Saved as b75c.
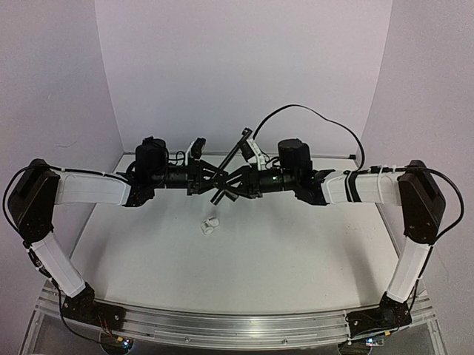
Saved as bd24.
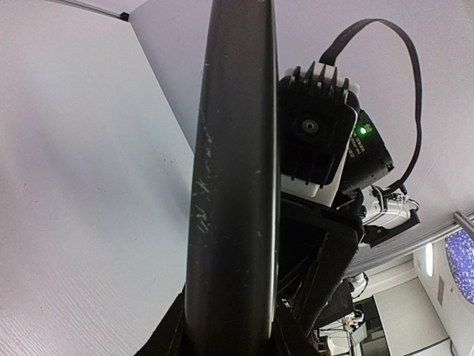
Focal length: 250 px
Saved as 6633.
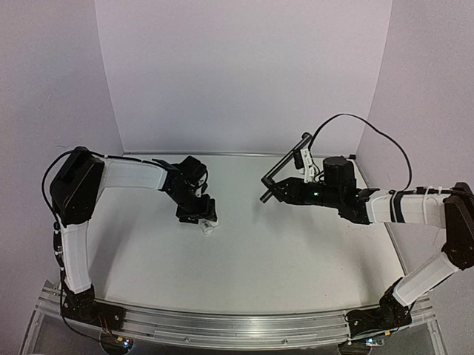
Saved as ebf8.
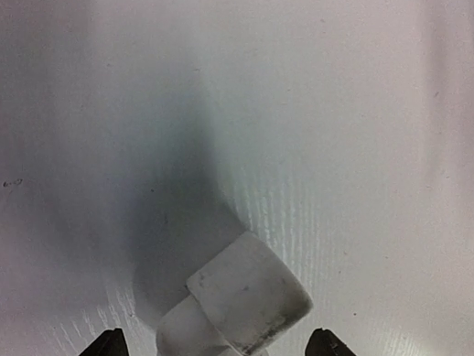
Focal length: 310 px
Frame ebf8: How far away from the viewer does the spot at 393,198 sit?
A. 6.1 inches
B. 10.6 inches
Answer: A
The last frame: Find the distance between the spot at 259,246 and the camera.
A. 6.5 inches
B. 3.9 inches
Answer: B
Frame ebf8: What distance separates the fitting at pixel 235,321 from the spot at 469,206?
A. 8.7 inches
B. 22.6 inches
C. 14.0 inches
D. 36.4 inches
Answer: A
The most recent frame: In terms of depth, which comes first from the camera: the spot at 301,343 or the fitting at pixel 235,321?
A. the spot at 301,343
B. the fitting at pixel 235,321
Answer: B
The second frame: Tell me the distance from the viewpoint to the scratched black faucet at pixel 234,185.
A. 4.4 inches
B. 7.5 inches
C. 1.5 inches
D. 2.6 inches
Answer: D
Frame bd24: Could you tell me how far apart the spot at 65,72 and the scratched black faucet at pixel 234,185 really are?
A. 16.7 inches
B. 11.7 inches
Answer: A
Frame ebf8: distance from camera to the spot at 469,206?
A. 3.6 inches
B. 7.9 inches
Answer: B
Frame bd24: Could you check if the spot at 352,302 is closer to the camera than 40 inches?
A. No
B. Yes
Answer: A
